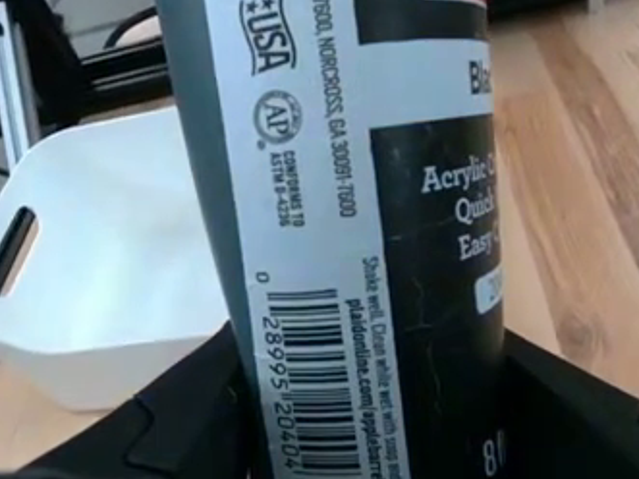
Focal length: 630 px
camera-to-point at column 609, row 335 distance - 27.0 cm.
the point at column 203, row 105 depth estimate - 7.7 cm.
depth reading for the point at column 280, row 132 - 7.3 cm.
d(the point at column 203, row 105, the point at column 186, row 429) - 3.8 cm.
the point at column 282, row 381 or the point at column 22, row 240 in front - The point at column 282, row 381.
